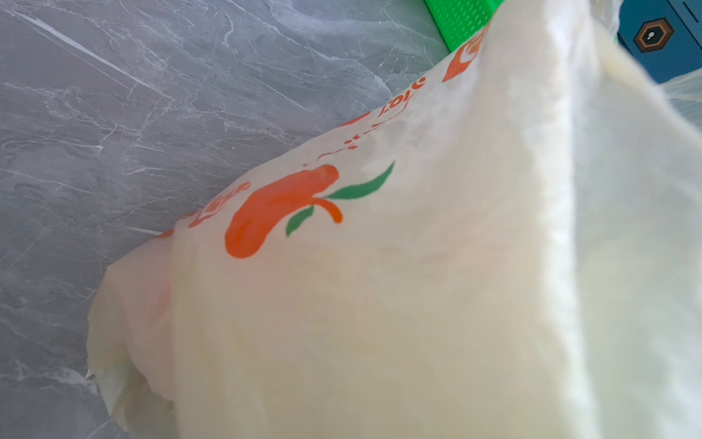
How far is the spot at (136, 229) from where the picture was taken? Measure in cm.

24.7 cm from the camera.

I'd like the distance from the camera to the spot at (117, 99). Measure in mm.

Around 268 mm.

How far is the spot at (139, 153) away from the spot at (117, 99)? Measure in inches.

I get 2.0 in.

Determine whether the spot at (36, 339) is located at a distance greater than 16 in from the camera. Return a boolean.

False

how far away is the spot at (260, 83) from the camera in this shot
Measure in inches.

That's 12.8 in.

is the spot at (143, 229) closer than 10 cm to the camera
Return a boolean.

False

